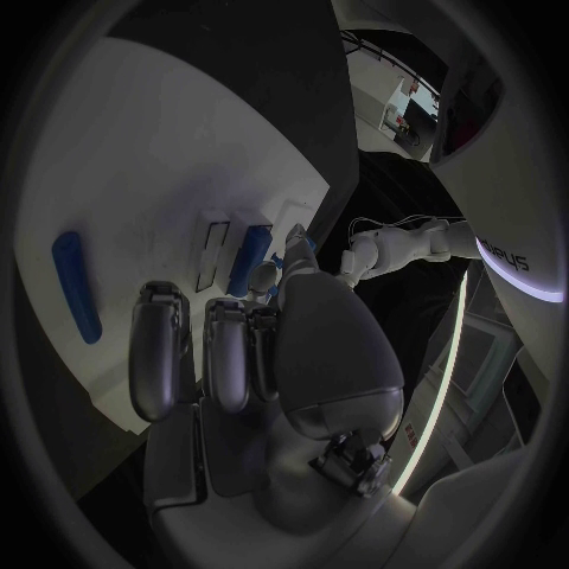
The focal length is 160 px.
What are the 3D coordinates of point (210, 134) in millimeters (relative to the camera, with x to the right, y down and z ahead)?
(-40, -68, 71)

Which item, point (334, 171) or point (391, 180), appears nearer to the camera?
point (334, 171)

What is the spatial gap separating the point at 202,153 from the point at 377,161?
1523mm

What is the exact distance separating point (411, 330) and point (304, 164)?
4.102ft

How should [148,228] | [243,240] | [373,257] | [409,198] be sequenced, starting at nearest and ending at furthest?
[148,228] < [243,240] < [373,257] < [409,198]

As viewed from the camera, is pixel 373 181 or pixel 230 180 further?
pixel 373 181

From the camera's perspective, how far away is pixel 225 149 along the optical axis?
8.5cm

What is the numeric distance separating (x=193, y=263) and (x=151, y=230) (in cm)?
4.3

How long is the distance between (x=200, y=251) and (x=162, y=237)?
2.9cm

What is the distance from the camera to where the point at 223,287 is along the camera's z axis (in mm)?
152

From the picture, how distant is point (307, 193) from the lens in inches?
9.06

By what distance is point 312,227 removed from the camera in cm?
38.3

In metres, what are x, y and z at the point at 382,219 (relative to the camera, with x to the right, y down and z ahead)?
(0.755, -0.375, 1.006)

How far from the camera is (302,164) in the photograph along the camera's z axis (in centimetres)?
16.9

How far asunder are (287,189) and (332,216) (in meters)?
0.405

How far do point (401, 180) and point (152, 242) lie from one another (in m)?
1.612

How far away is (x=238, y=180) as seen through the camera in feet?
0.362

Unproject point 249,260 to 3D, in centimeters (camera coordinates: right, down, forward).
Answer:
(-2.7, -1.6, 13.9)

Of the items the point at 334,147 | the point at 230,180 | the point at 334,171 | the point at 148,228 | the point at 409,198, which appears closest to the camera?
the point at 148,228

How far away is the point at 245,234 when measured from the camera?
0.128m

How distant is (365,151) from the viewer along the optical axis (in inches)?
42.97

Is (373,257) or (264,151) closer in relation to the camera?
(264,151)

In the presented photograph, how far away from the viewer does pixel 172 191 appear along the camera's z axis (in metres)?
0.072
